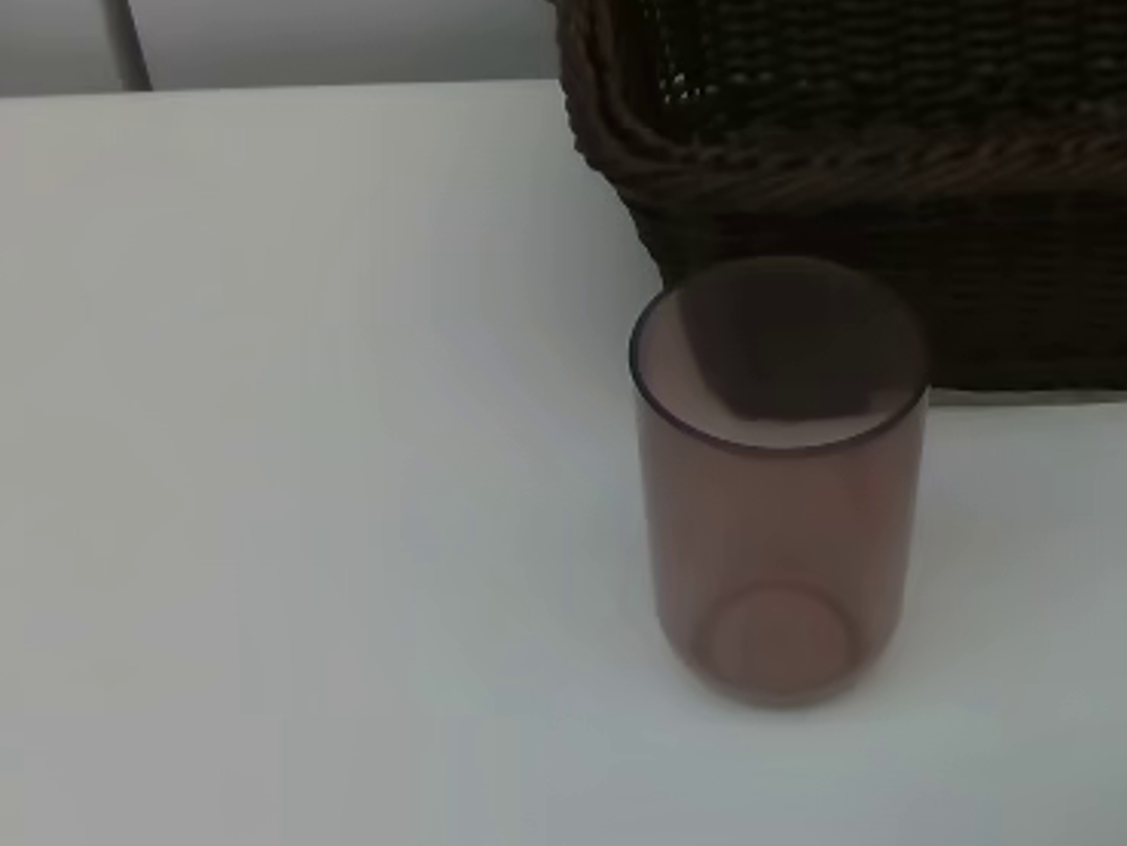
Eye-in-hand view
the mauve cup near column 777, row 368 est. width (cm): 6.3
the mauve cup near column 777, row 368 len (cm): 10.9
